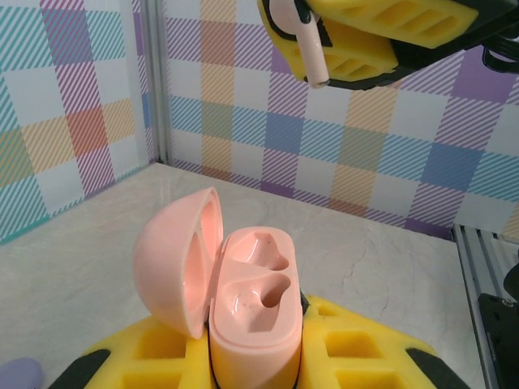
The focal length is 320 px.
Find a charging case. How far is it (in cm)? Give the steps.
Location: (252, 317)
Edges: (159, 210), (299, 358)
Span in pixels = √((299 − 159)² + (358 − 210)²) = 204 px
Actual span ≈ 4.4 cm
Depth = focal length × actual span ÷ span in pixels = 320 × 4.4 ÷ 204 = 6.9 cm
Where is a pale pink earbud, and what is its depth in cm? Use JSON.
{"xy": [311, 50], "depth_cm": 8.9}
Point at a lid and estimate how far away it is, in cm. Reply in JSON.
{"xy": [180, 263], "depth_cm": 6.0}
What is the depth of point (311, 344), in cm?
6.5
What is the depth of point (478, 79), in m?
0.55
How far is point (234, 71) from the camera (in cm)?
72.4
